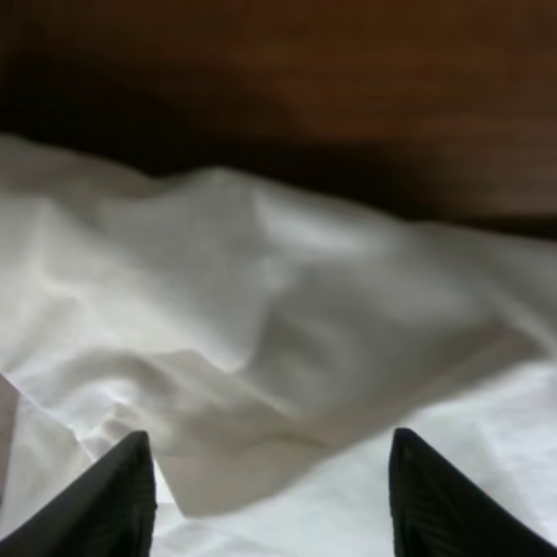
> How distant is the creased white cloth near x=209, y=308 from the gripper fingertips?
About 45 mm.
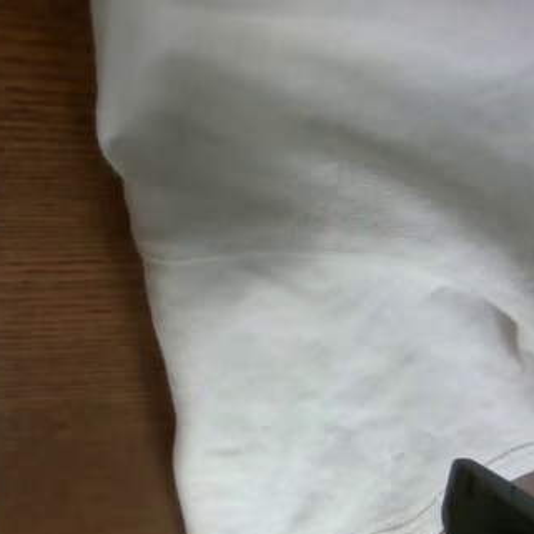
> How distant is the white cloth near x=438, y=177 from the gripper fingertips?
About 87 mm.
